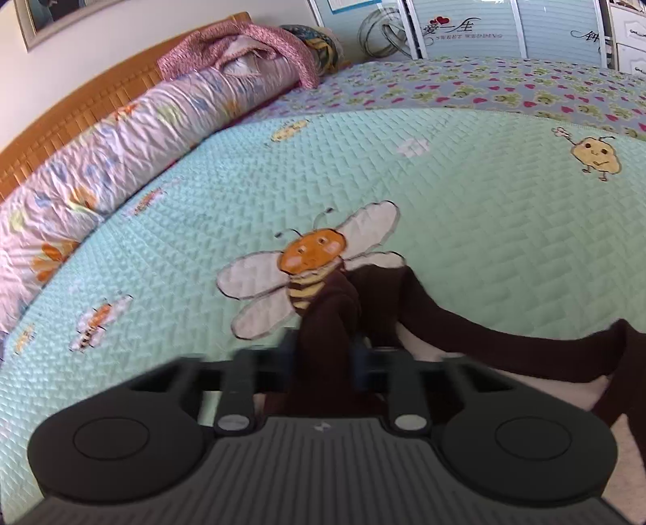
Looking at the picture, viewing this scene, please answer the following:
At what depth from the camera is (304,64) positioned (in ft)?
3.093

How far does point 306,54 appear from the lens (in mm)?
914

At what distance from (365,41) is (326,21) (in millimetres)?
371

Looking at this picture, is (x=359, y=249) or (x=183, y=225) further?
(x=183, y=225)

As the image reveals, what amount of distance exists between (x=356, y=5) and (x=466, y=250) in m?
2.227

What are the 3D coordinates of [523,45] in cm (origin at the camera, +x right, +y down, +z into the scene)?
(117.3, -129.1, 112.3)

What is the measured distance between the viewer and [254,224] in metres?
0.346

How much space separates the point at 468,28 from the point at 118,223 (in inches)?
80.08

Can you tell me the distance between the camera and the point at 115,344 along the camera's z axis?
275 mm

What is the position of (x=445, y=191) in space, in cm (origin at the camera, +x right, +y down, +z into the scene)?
(11.9, -7.2, 27.6)

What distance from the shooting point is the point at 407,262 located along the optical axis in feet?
0.731

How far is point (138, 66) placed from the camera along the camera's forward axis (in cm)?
90.5

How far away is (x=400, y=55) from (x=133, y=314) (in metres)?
2.176

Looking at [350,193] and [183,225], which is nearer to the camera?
[350,193]

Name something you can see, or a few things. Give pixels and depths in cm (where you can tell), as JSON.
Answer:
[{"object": "rolled floral duvet", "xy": [120, 133], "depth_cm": 64.2}, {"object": "pink knitted cloth", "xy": [242, 44], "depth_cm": 80.5}, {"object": "embroidered bee", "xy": [311, 263], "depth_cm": 26.0}, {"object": "wooden headboard", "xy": [60, 125]}, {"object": "bunched maroon cuff", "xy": [327, 311]}]

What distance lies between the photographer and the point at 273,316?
0.759 feet

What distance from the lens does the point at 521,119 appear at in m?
0.344
